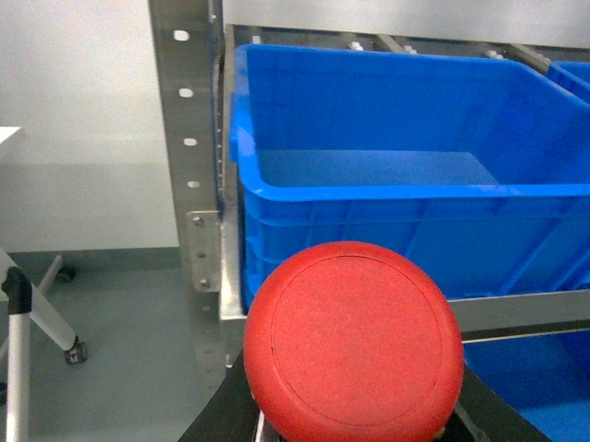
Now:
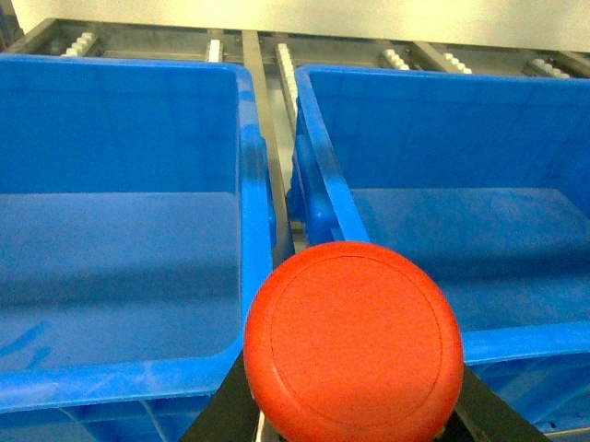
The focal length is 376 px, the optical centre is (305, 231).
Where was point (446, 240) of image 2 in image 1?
[374, 185]
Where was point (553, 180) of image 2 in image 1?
[470, 141]
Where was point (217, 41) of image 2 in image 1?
hidden
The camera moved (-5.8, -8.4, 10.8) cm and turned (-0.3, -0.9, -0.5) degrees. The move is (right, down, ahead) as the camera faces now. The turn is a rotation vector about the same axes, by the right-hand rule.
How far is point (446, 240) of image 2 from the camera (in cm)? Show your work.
Same point in image 1: (374, 185)
Lens distortion: small
Corrected for the turn = (374, 185) rotated by (0.3, 0.9, 0.5) degrees = (381, 183)
Shift in x = 381 - 446 = -65 px
Pixels from centre = 381 - 305 = 76 px
Depth = (focal length * move right - pixels from centre * move ahead) / shift = (376 * (-5.8) - 76 * 10.8) / (-65) = (-2180.8 - 820.8) / (-65) = -3001.6 / (-65) = 46.2 cm
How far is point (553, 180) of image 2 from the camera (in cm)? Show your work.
Same point in image 1: (470, 141)
Lens distortion: small
Corrected for the turn = (470, 141) rotated by (0.3, 0.9, 0.5) degrees = (478, 140)
Shift in x = 478 - 553 = -75 px
Pixels from centre = 478 - 305 = 173 px
Depth = (focal length * move right - pixels from centre * move ahead) / shift = (376 * (-5.8) - 173 * 10.8) / (-75) = (-2180.8 - 1868.4) / (-75) = -4049.2 / (-75) = 54.0 cm
